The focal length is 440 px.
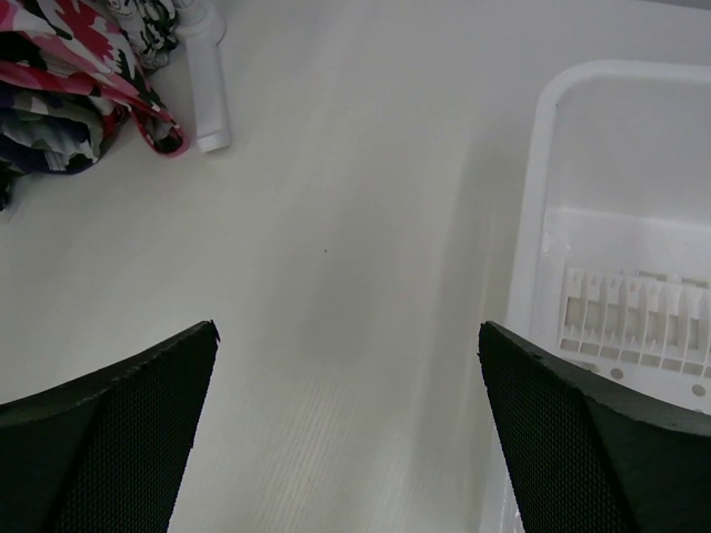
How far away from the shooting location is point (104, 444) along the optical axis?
8.4cm

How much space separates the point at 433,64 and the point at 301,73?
0.480ft

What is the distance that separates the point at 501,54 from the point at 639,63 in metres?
0.236

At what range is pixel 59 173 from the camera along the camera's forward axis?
1.570 feet

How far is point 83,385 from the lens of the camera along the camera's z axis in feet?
0.295

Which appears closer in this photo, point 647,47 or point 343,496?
point 343,496

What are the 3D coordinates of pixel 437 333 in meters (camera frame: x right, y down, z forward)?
(0.071, 0.055, 0.380)

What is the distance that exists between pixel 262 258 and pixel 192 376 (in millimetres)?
300

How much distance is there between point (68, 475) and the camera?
0.073 m

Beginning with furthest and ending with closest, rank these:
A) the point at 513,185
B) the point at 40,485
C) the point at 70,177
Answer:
the point at 70,177 → the point at 513,185 → the point at 40,485

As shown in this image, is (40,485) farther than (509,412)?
No

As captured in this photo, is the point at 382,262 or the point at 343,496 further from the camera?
the point at 382,262

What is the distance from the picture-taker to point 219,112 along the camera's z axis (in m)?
0.459

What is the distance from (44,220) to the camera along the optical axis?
467mm

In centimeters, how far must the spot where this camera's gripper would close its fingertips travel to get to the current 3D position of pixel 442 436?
24.7

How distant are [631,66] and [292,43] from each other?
1.214 ft

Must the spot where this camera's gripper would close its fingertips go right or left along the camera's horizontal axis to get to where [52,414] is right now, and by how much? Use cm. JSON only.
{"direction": "left", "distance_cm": 4.8}

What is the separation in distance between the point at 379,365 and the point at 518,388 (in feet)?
0.882

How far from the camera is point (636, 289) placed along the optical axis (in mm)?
353

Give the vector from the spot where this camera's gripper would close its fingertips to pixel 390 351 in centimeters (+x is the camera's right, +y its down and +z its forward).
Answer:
(3.4, 5.1, 23.1)

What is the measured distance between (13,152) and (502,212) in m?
0.494

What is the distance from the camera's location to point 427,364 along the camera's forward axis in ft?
1.225

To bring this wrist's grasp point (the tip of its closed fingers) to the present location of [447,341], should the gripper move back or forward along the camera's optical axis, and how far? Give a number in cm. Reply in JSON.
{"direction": "forward", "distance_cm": 22.8}

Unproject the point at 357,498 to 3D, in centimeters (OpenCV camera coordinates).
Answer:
(0.1, 18.3, 34.8)

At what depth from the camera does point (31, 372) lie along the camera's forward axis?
41.5 cm

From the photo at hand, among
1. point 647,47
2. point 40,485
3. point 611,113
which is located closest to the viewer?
point 40,485

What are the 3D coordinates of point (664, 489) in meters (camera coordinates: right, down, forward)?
(0.044, 0.031, 0.062)
